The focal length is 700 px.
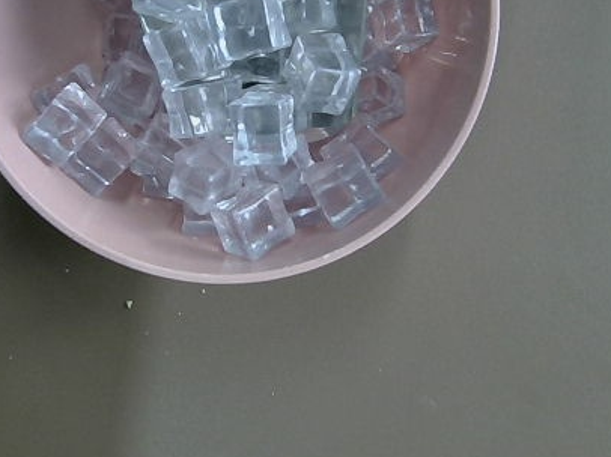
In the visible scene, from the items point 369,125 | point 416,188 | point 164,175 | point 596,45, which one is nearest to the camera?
point 416,188

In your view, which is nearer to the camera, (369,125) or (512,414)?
(369,125)

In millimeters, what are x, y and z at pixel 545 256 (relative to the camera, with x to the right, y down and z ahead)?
(120, 13, 362)

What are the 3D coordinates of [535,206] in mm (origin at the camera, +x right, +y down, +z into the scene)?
(114, -11, 359)

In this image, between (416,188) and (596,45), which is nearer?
(416,188)

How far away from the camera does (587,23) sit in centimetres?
35.5

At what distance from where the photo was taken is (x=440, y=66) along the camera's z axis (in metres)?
0.289

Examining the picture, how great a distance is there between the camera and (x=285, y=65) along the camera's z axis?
26.0 centimetres

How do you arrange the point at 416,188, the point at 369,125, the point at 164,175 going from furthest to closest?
the point at 369,125, the point at 164,175, the point at 416,188

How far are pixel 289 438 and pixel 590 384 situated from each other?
0.154 meters

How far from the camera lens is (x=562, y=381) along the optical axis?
367mm

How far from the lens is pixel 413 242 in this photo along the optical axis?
1.166 ft

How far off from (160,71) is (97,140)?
0.138 feet

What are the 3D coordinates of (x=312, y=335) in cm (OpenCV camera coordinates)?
(0.3, 5.4, 35.5)

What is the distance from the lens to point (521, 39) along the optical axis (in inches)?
13.86

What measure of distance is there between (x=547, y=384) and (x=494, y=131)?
5.11 inches

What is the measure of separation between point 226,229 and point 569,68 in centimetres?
20.0

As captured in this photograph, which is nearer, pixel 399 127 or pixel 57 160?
pixel 57 160

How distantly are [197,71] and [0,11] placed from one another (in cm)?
8.6

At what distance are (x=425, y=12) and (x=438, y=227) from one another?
111mm

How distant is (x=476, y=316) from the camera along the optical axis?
36.1cm

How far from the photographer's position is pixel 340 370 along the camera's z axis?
0.357m

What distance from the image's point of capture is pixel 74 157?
0.275 metres
